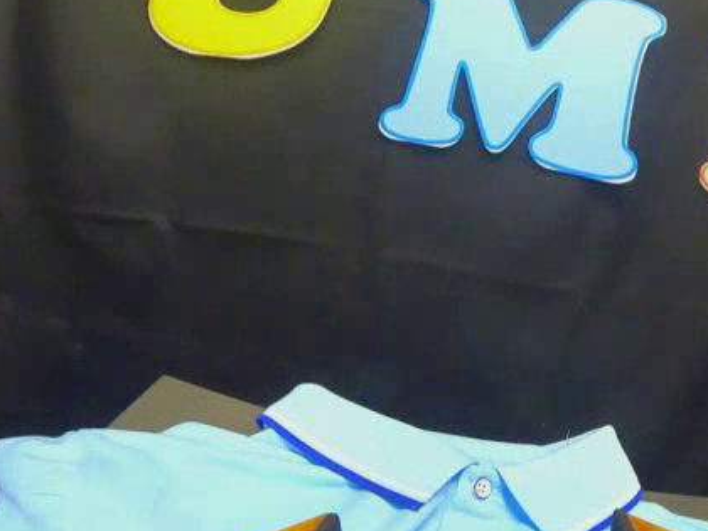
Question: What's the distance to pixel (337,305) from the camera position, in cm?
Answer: Around 79.5 centimetres

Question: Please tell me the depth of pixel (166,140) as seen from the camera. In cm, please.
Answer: Around 77.2 centimetres

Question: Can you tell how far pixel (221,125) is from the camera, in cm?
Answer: Around 76.6 centimetres

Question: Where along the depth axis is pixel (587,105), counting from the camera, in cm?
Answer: Around 68.2 centimetres

